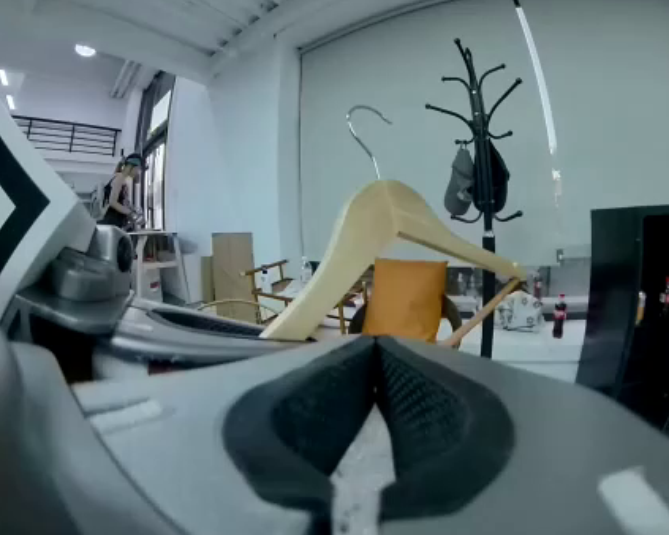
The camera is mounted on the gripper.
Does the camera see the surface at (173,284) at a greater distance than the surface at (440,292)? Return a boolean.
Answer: true
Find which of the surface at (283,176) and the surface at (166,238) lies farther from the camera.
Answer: the surface at (166,238)
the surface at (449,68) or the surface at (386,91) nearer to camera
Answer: the surface at (449,68)
